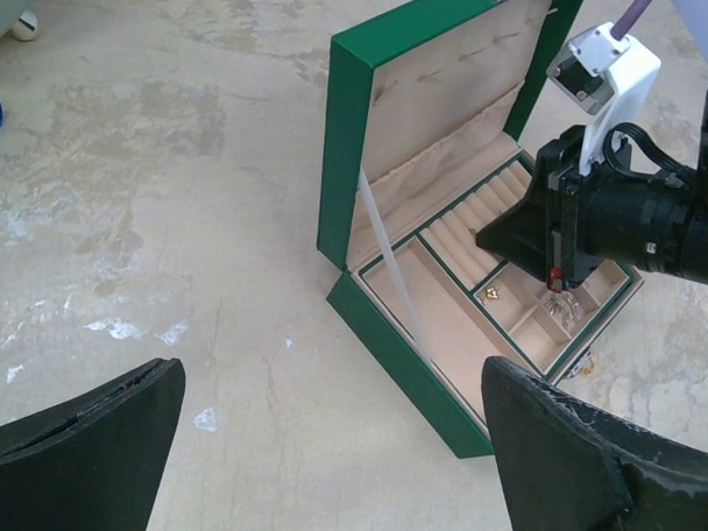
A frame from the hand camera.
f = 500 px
[request] How far forward is the green jewelry box at column 437, row 66, measured from the fingertips along where the gripper points, in mm? No need to be exact.
[reply] 227
[request] Sideways move to line up with the green jewelry box at column 437, row 66, please. In mm, please. No need to be exact.
[reply] right: 58
